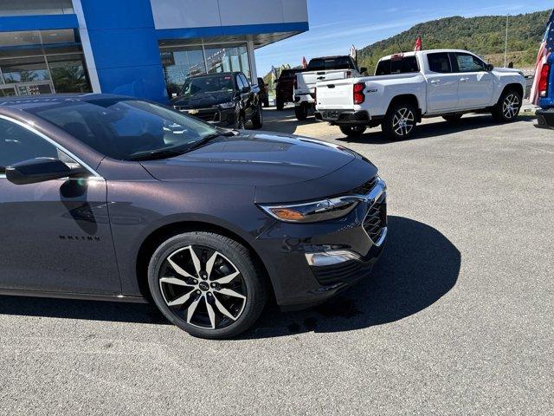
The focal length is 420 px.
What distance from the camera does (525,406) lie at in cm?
203

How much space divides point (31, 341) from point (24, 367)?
12.2 inches

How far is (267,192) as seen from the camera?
2.52 m

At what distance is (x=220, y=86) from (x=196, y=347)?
9246 millimetres

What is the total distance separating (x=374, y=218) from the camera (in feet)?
9.59

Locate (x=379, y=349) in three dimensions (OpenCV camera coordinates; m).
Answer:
(0.62, 0.86, 2.54)

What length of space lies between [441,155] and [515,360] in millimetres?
5679

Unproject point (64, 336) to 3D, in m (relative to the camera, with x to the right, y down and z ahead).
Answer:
(-1.52, 0.92, 2.98)

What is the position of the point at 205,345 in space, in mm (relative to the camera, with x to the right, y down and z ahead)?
(-474, 911, 2764)

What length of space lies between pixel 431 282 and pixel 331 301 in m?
0.79

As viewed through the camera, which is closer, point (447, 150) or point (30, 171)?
point (30, 171)

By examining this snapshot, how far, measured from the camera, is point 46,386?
8.13ft

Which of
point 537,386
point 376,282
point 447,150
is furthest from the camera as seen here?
point 447,150

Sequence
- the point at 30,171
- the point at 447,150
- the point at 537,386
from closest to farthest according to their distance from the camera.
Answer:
the point at 537,386
the point at 30,171
the point at 447,150

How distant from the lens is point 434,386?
221cm

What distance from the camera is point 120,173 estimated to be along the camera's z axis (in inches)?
105

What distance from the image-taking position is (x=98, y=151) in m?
2.79

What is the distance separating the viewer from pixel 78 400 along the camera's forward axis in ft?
7.70

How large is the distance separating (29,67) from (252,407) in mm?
19526

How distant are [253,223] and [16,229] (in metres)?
1.66

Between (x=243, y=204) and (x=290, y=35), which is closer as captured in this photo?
(x=243, y=204)

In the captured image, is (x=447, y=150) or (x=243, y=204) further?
(x=447, y=150)

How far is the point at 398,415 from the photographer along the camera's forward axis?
2.05 metres
